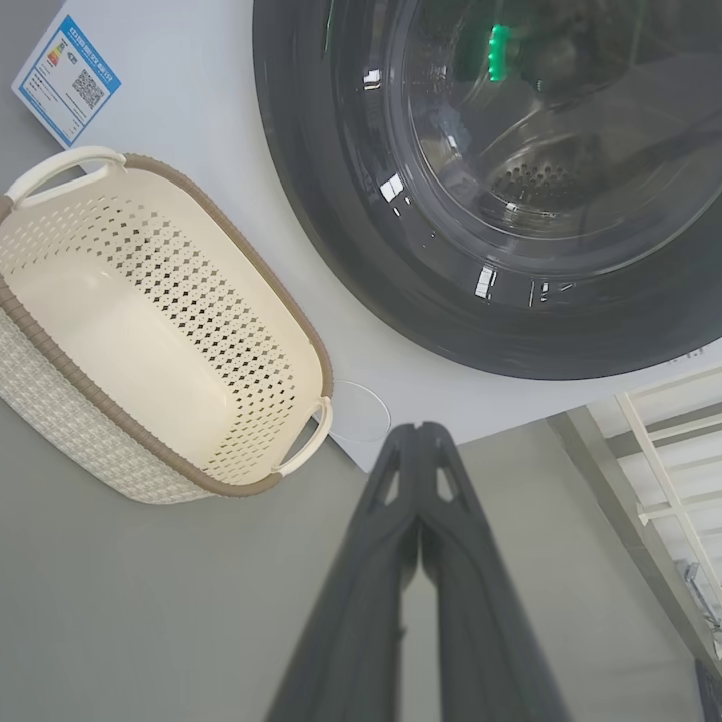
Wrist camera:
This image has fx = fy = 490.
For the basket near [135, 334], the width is 0.27 metres.
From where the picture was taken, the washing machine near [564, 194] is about 0.44 metres away.
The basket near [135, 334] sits 0.50 metres from the camera.
